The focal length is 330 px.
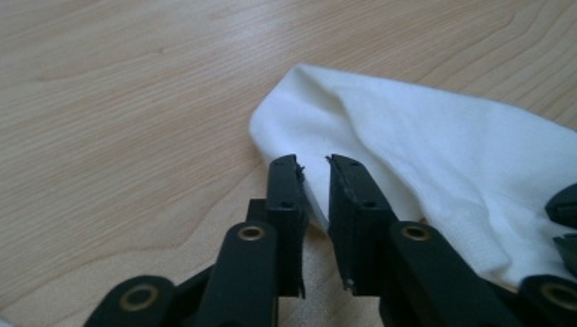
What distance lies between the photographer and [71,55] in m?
0.16

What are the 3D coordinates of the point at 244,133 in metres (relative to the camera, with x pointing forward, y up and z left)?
(0.136, 0.013, 0.019)

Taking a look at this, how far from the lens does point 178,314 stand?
0.06 meters

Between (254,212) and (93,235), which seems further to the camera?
(93,235)

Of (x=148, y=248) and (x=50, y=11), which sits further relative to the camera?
(x=50, y=11)

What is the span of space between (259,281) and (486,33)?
0.19 m

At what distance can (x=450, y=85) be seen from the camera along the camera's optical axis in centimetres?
15.7

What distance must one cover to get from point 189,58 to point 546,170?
15.2cm

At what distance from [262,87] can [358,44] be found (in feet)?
0.19

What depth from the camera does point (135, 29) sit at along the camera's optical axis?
0.17 meters

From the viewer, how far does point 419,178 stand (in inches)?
3.88

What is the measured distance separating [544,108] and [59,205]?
21.0cm

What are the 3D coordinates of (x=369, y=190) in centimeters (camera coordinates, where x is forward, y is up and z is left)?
(7.8, -0.6, -1.9)

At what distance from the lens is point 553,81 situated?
16.2 cm

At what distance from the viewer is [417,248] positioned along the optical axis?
6.3 centimetres

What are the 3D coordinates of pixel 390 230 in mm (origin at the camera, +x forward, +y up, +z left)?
(69, -14, -21)

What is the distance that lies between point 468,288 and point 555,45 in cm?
18.7

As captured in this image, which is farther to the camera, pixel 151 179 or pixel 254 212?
pixel 151 179

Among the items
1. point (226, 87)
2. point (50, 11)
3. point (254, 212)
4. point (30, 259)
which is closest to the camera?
point (254, 212)

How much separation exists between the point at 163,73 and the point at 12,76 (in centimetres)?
7.0

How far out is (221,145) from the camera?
0.13 m

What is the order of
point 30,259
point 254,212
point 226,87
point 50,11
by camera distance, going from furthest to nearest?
1. point 50,11
2. point 226,87
3. point 30,259
4. point 254,212

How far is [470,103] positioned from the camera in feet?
0.41
